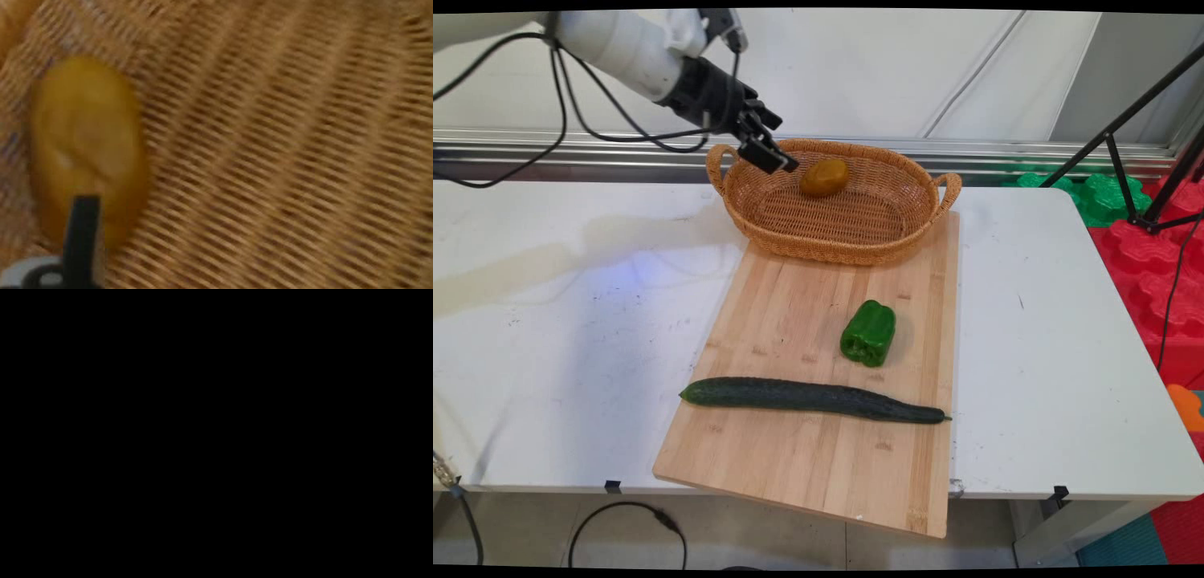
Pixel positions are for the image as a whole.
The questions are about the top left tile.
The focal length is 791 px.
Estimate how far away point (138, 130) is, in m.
0.351
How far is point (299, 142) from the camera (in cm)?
38.1
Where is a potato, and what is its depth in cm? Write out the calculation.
Pixel: (86, 139)
Endpoints: (30, 156), (146, 152)
Size in the image = √((146 - 30)² + (156 - 152)²) = 116 px
Real size ≈ 5.2 cm
Depth = focal length × real size / size in the image = 791 × 5.2 / 116 = 35.5 cm
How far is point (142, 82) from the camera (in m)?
0.414
